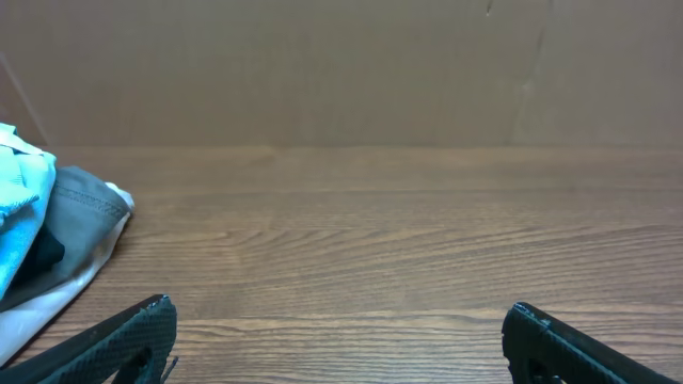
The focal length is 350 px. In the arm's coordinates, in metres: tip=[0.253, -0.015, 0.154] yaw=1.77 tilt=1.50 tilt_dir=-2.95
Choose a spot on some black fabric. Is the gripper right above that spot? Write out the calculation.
Black fabric: at (46, 251)
Spot straight below the gripper: below the image
Offset right in the image ≈ -0.224 m
Offset up in the image ≈ 0.141 m
Image right, in the arm's axes = (cos(yaw), sin(yaw)) = (cos(1.77), sin(1.77)) = (-0.198, 0.980)
Image up, in the arm's axes = (-sin(yaw), cos(yaw)) = (-0.980, -0.198)
Move = offset right · image right + offset up · image up = -0.224 · (-0.198, 0.980) + 0.141 · (-0.980, -0.198) = (-0.094, -0.247) m
Target = tip + move = (0.253, -0.015) + (-0.094, -0.247) = (0.159, -0.262) m
Distance to move = √((-0.094)² + (-0.247)²) = 0.264 m
Lined up (within 0.02 m)? 0.264 ≥ 0.02, so no
